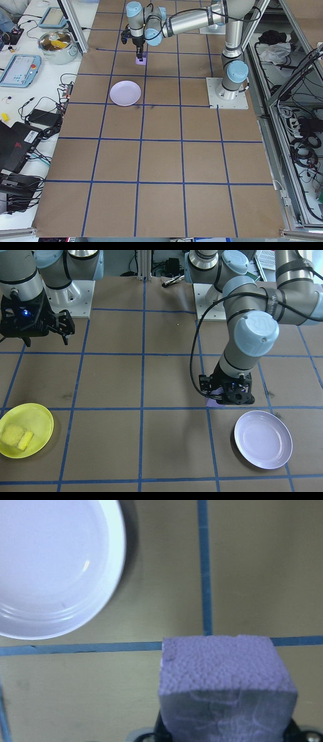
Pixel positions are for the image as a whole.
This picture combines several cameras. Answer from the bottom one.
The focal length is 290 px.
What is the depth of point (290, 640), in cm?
30.8
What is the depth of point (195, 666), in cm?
12.9
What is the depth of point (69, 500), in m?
0.277
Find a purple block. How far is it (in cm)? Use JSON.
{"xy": [223, 692], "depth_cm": 11.5}
